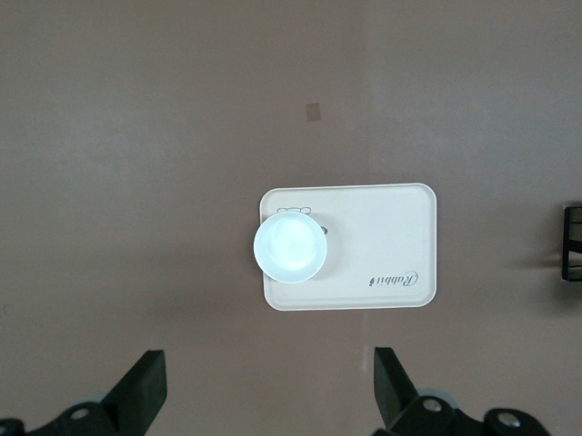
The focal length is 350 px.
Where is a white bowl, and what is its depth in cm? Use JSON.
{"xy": [289, 247], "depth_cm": 61.2}
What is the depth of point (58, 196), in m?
0.636
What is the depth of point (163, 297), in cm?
65.0
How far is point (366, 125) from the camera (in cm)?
60.2
